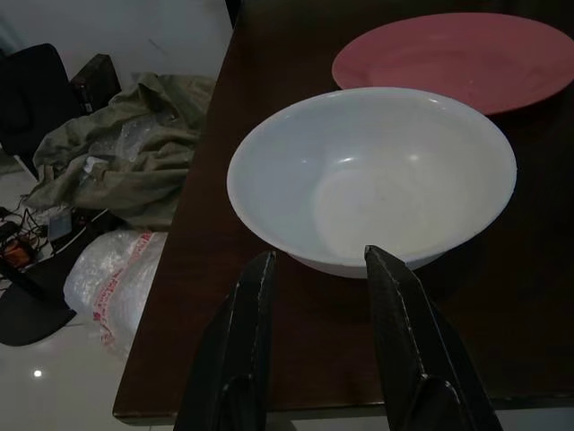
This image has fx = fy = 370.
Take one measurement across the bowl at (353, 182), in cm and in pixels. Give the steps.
True size ≈ 15.1 cm
Endpoints: (232, 204), (513, 155)
Size in the image = √((513 − 232)² + (204 − 155)²) = 285 px
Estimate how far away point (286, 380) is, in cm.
18.4
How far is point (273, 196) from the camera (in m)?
0.229
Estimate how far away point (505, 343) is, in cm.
17.7
